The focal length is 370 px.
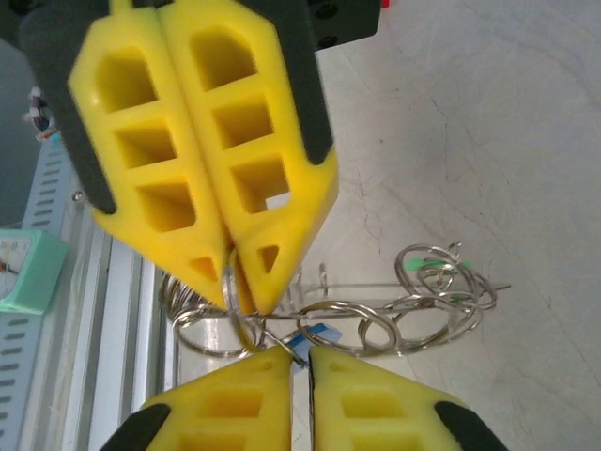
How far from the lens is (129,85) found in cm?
7.2

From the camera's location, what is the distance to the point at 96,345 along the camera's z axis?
10.72 inches

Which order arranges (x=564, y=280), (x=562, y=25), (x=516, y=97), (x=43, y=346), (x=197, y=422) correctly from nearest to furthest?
(x=197, y=422), (x=564, y=280), (x=43, y=346), (x=516, y=97), (x=562, y=25)

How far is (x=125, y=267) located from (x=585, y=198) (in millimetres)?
355

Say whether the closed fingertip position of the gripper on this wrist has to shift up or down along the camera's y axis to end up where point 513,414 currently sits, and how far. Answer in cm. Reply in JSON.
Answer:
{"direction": "down", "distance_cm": 7.7}

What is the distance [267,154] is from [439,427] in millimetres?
54

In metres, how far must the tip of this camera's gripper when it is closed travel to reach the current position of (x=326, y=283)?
0.176

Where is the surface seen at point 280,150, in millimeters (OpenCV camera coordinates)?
(-3, -14, 70)

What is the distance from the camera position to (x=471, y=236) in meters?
0.268

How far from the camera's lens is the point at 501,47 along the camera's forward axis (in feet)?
1.118

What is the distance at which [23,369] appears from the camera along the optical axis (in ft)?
0.889

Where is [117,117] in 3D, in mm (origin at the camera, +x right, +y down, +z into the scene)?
(-33, -20, 69)

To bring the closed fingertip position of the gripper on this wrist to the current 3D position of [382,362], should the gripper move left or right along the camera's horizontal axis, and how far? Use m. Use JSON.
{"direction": "right", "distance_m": 0.055}

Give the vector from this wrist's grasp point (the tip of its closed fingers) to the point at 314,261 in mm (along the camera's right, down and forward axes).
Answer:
(12, -9, 183)

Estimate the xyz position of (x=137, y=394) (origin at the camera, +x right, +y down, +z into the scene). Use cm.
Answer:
(-10.9, 11.5, 25.2)

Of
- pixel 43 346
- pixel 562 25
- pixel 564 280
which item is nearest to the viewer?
pixel 564 280

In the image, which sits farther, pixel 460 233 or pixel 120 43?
pixel 460 233

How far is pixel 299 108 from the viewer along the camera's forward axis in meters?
0.068

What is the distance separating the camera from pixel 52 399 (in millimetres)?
258

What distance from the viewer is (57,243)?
29.3 cm

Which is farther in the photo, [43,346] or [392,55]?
[392,55]

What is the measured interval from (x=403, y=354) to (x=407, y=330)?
0.019m

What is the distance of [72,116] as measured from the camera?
0.069m

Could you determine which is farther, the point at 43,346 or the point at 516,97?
the point at 516,97

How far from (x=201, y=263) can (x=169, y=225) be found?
11mm

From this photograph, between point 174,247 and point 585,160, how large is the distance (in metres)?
0.327

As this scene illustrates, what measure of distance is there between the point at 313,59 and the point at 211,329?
0.766 ft
